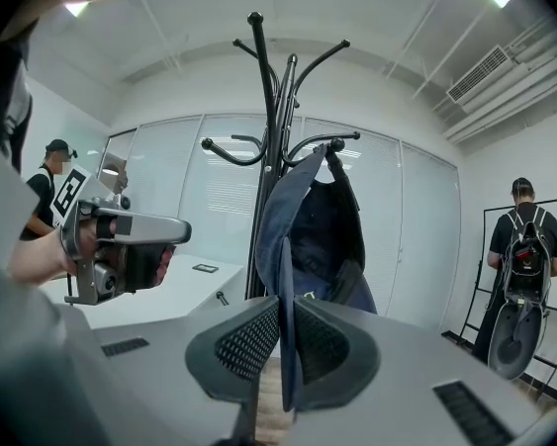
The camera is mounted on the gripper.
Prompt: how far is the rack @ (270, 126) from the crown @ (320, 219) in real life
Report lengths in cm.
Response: Around 21.9 centimeters.

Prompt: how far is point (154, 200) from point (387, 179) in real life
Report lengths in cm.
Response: Around 235.6 centimeters.

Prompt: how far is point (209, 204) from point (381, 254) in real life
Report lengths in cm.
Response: Around 164.3 centimeters.

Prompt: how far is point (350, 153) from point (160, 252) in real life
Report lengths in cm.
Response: Around 153.6 centimeters.

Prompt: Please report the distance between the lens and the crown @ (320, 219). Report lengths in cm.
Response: Around 14.4 centimeters.

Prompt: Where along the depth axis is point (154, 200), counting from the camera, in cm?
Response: Around 131.7 centimeters.

